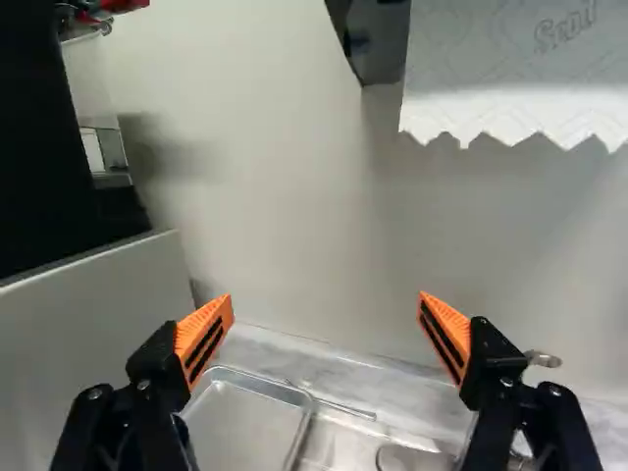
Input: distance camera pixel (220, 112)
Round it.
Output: I'd estimate 0.37 metres.
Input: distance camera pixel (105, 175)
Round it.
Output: I'd estimate 0.32 metres.
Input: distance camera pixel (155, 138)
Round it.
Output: I'd estimate 0.42 metres.
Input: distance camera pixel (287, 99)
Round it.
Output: I'd estimate 0.33 metres.
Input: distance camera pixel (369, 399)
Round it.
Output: I'd estimate 0.43 metres.
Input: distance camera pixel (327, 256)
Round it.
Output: I'd estimate 0.39 metres.
